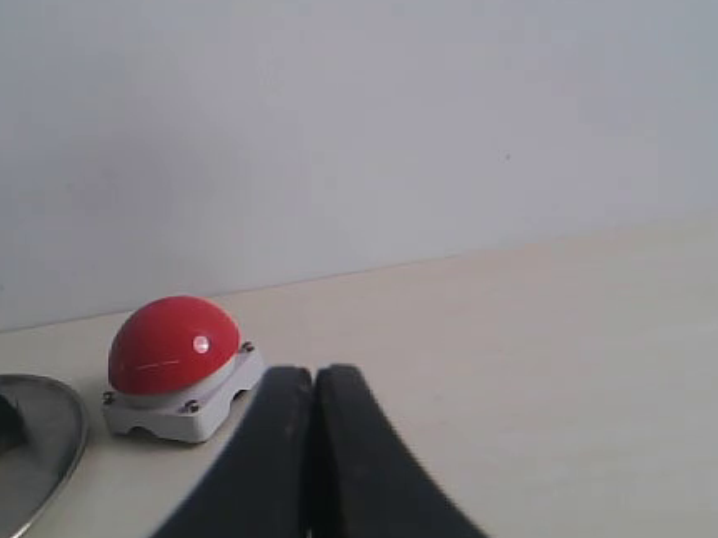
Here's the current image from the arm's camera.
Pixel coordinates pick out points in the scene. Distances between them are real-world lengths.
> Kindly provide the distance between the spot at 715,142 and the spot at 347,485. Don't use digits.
Sixty-five centimetres.
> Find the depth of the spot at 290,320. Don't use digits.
Sixty-six centimetres.
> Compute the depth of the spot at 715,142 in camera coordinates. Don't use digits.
Sixty-six centimetres.
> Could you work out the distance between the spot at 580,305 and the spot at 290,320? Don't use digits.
Twenty-two centimetres.
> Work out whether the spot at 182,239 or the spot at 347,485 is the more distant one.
The spot at 182,239.
